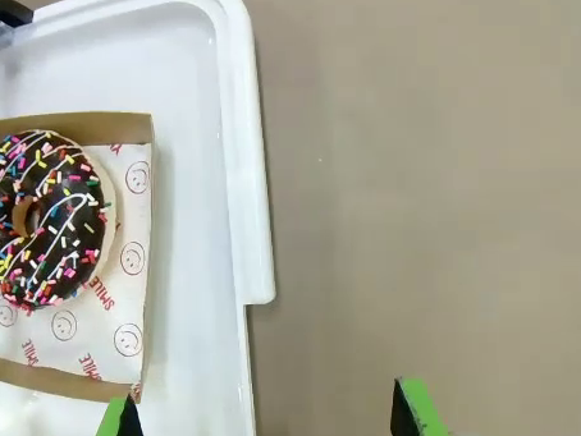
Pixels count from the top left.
Find the distance between the point at <114, 142> and the camera. A rough figure will do. Reply in plain English.
Answer:
Roughly 238 millimetres.
Checking: how far is the chocolate sprinkle donut @ <35, 219> from my camera right now? A rough figure will do. Reply in plain English.
Answer:
About 207 millimetres from the camera.
What distance is the point at <58, 271> from the camera at? A rough figure will do. Reply in plain English.
Answer:
About 204 millimetres.
Is distance camera to the point at <550, 186> smaller than 500 millimetres? Write 1 for yes and 0 for no.
Answer:
1
the depth at the point at <182, 394>? A rough figure will do. Reply in plain English.
Answer:
235 millimetres or so.
Estimate depth: the point at <426, 180>. A rough figure will do. Reply in plain English.
Answer:
Around 237 millimetres.
i need the depth for the point at <503, 260>
A rough figure will do. Reply in plain English.
Answer:
It's 232 millimetres away.
